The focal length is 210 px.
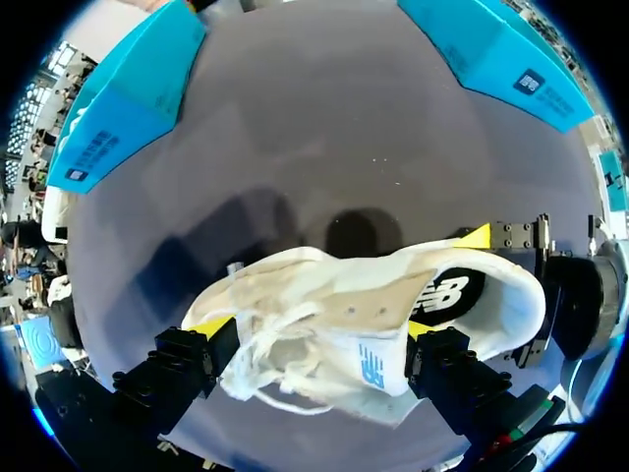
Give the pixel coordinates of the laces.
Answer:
(257, 367)

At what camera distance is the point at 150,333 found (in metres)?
0.218

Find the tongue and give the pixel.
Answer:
[369,367]

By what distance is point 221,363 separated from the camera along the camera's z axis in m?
0.079

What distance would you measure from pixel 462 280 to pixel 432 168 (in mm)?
115

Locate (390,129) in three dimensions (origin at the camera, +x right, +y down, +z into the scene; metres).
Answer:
(0.081, -0.116, 0.183)

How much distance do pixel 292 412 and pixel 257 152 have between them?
0.996ft

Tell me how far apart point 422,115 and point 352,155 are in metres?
0.103

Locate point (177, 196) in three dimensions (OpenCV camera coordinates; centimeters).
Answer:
(-16.5, -5.5, 21.1)

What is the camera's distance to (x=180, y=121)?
21.5 centimetres

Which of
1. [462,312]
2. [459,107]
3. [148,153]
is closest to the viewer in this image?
[462,312]

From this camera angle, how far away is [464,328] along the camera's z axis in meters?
0.124

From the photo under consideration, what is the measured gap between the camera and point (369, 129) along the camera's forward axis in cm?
18.6

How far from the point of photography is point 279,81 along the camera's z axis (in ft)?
0.652

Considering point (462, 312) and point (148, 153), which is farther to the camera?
point (148, 153)

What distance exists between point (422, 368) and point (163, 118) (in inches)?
13.85

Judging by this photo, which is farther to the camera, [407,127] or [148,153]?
[148,153]

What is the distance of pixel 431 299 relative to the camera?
14.0cm

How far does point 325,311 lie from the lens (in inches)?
3.79
